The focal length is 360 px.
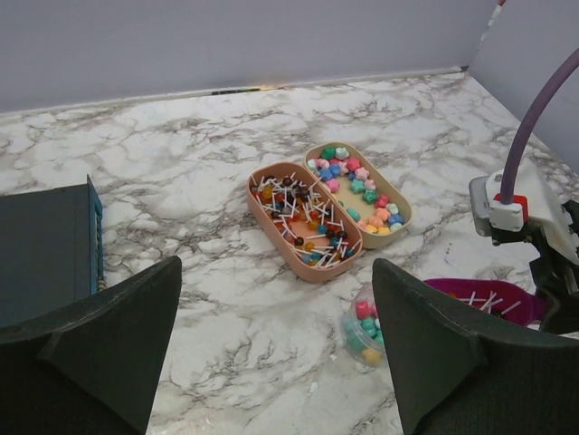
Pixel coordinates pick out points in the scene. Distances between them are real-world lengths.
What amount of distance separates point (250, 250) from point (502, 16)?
814mm

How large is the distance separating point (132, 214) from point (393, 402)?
419 millimetres

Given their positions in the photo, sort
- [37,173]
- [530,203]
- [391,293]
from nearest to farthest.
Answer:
[391,293] < [530,203] < [37,173]

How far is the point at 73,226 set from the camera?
42.9 centimetres

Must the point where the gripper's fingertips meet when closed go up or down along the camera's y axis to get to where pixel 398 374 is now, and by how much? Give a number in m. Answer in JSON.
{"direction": "down", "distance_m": 0.031}

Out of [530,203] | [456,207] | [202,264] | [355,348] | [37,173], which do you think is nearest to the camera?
[530,203]

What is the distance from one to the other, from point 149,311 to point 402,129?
68.6 cm

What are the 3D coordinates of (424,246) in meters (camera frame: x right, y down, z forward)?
(0.202, 0.037, 0.541)

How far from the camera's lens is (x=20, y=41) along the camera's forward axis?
536mm

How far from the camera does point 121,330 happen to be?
9.7cm

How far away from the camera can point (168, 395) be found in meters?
0.374

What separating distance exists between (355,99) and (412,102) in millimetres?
129

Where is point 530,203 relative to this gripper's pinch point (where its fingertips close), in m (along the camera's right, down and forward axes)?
(0.164, -0.031, 0.083)

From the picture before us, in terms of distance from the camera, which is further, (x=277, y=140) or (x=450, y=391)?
(x=277, y=140)

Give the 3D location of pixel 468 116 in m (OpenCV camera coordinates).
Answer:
(0.385, -0.231, 0.771)

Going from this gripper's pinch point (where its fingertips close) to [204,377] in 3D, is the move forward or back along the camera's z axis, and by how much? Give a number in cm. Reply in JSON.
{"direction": "forward", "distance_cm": 24.1}

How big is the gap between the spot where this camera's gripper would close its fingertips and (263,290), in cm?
32.2

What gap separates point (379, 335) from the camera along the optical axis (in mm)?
430

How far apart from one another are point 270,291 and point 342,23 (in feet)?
1.839

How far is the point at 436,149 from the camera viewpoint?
0.687m

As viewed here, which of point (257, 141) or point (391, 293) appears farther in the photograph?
point (257, 141)

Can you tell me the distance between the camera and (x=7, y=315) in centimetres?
35.8

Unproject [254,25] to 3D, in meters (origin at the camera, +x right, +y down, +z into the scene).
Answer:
(-0.070, -0.360, 0.647)

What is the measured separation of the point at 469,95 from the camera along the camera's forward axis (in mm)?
824

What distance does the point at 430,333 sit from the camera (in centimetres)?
8.9

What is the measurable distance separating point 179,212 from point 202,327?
0.177m
